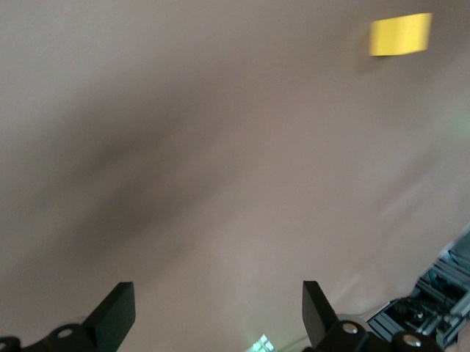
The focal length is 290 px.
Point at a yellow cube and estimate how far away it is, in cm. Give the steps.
Location: (401, 34)
Edges: (398, 17), (403, 54)
Span in pixels = √((403 - 398)² + (54 - 17)²) = 37 px
Physical span ≈ 5.2 cm
Depth = focal length · physical span / span in pixels = 290 · 5.2 / 37 = 40.8 cm
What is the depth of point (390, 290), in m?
0.73
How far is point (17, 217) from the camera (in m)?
0.30
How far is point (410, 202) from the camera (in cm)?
63.9
